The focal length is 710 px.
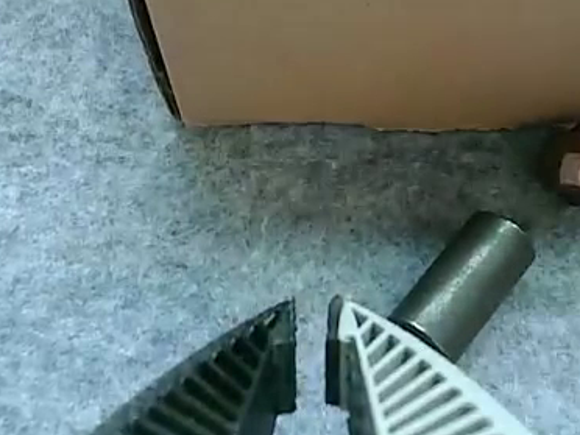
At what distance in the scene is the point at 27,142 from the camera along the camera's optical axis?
6.58 inches

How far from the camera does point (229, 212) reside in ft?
0.54

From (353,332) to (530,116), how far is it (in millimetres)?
85

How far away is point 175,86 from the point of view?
148 mm

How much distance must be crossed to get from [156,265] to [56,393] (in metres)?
0.03

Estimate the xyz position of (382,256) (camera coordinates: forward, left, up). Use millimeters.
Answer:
(163, -22, -9)

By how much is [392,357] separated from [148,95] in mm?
98

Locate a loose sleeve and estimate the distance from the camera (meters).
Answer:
(465, 286), 0.148 meters

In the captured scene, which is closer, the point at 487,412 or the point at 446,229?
the point at 487,412

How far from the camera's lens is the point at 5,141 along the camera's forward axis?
167 millimetres

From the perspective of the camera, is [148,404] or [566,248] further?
[566,248]

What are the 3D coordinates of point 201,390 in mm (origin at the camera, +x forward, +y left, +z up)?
(102, 13, -25)

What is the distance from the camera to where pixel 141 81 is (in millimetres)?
173

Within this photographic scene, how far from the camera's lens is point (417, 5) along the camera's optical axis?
0.12 metres

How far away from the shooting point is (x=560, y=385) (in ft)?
0.51

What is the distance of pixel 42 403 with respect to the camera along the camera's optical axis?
0.15 meters

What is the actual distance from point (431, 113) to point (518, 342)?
5.6 cm
